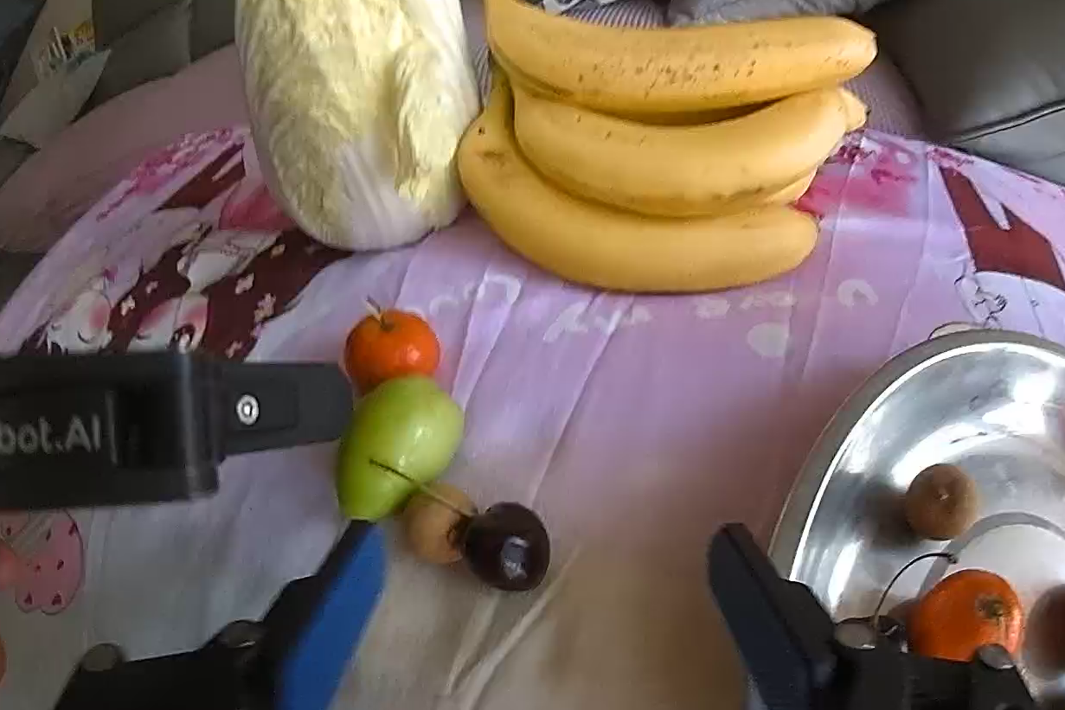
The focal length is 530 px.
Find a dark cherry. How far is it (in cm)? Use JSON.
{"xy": [507, 546], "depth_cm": 14.8}
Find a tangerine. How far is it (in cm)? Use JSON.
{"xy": [392, 348], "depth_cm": 19.3}
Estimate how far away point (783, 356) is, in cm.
19.4
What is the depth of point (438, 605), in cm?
15.7
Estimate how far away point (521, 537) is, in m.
0.150
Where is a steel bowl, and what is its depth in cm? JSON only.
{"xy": [862, 458], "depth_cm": 14.2}
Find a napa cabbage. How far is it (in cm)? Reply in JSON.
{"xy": [356, 86], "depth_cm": 17.2}
